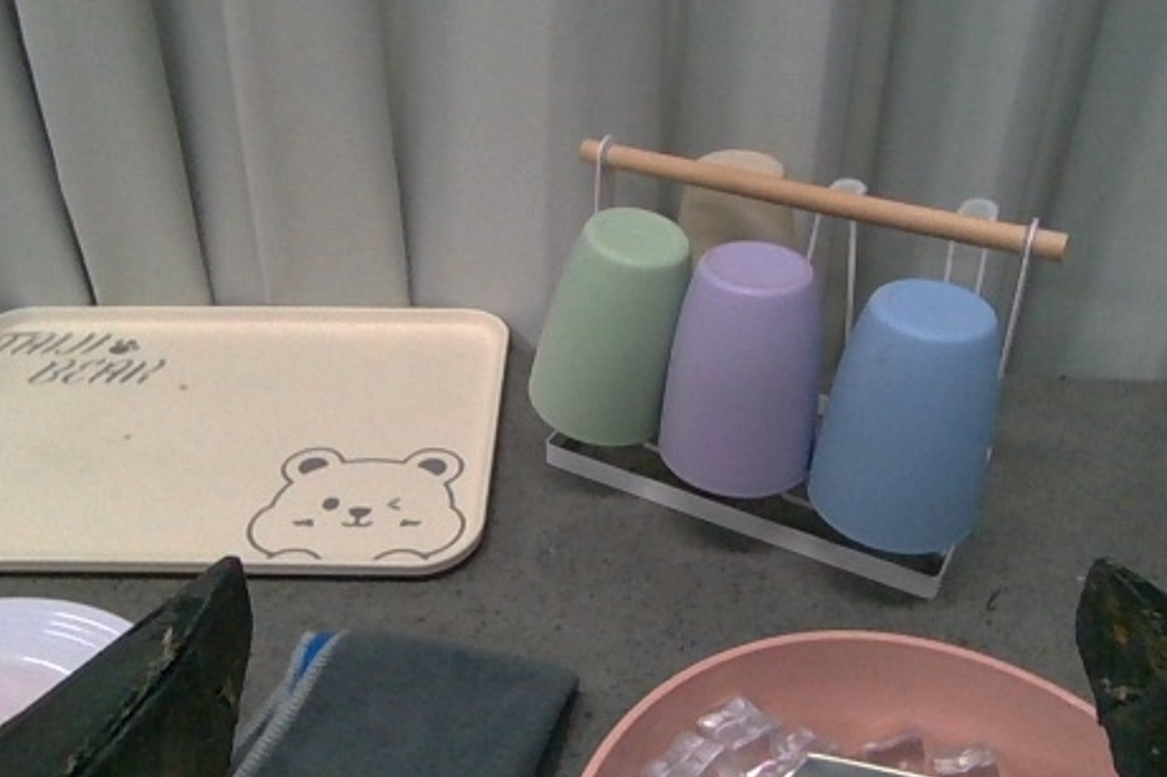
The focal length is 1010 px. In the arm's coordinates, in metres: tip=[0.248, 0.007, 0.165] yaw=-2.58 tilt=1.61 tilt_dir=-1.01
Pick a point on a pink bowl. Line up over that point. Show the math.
Pink bowl: pixel (651, 752)
Going straight down, the gripper lands: below the picture
Offset right in the picture ≈ 0.014 m
Offset up in the picture ≈ 0.147 m
Picture right, in the arm's axes = (cos(yaw), sin(yaw)) = (cos(-2.58), sin(-2.58)) = (-0.846, -0.533)
Picture up, in the arm's axes = (-sin(yaw), cos(yaw)) = (0.533, -0.846)
Move = offset right * picture right + offset up * picture up = 0.014 * (-0.846, -0.533) + 0.147 * (0.533, -0.846) = (0.067, -0.132) m
Target = tip + move = (0.248, 0.007) + (0.067, -0.132) = (0.315, -0.125) m
Length of the move = sqrt(0.067^2 + (-0.132)^2) = 0.148 m
Lined up before the move (within 0.02 m)? 0.148 >= 0.02, so no
